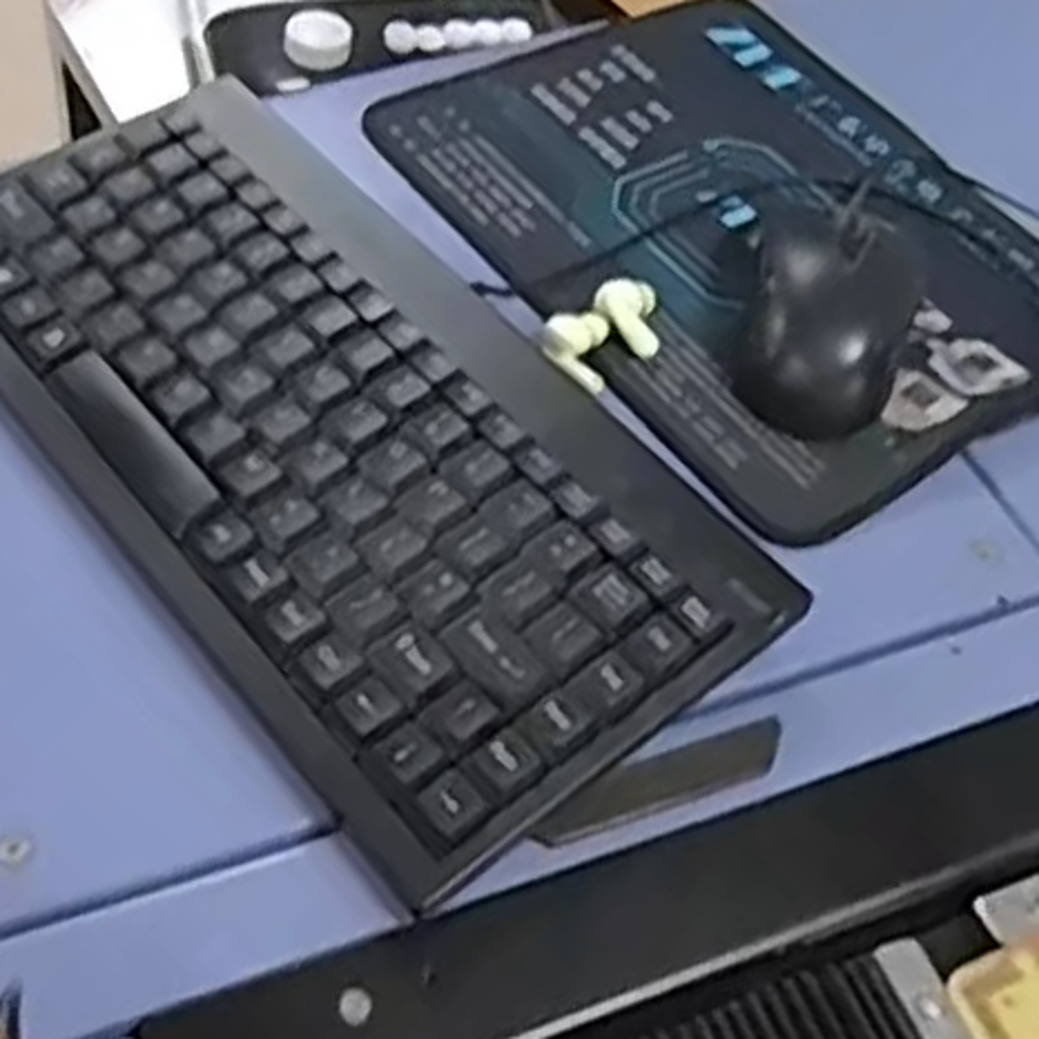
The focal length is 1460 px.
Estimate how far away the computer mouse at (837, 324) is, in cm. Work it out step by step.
Endpoints: (825, 212), (825, 443)
Real span ≈ 8.2 cm
Apparent span = 443 − 212 = 231 px
Distance from the camera = focal length × real span ÷ apparent span = 1460 × 8.2 ÷ 231 = 51.8 cm
